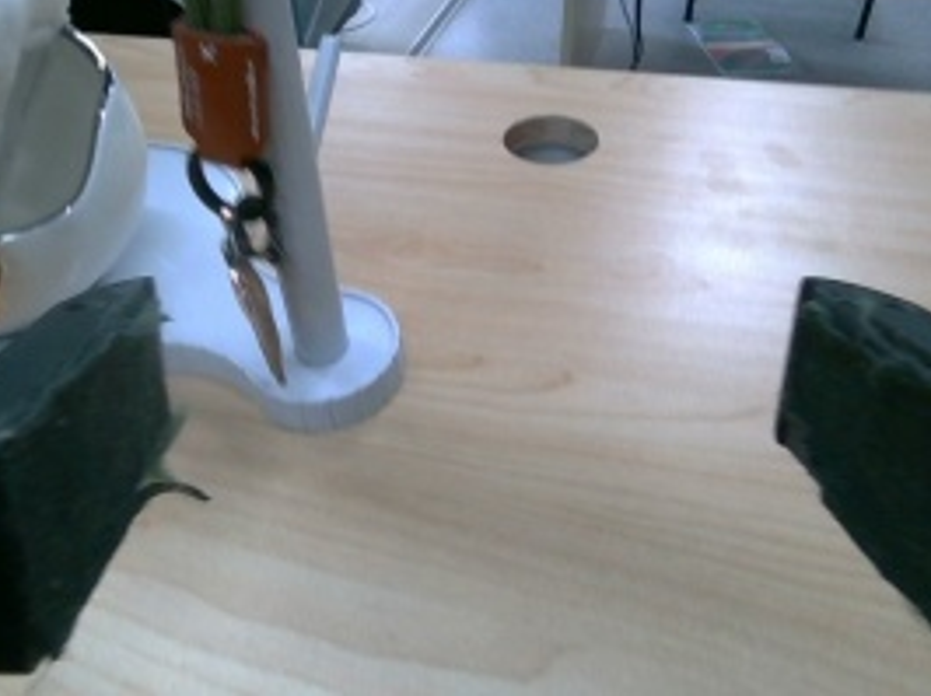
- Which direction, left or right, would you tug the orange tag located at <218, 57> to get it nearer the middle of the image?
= right
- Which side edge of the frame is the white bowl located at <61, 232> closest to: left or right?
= left
